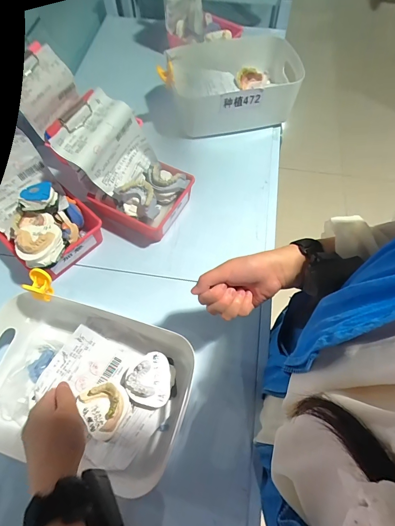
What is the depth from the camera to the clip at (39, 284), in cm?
45.8
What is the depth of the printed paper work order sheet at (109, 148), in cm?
59.3
